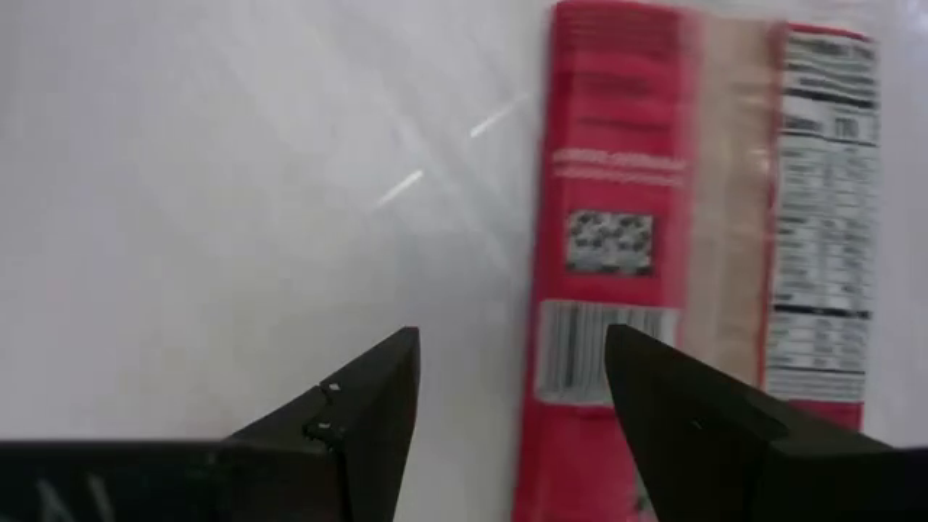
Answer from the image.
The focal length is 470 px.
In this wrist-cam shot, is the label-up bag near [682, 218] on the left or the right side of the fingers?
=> right
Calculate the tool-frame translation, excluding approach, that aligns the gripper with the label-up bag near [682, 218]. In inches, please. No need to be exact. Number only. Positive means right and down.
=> (2, -1)
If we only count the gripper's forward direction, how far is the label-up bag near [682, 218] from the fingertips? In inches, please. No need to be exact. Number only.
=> 1
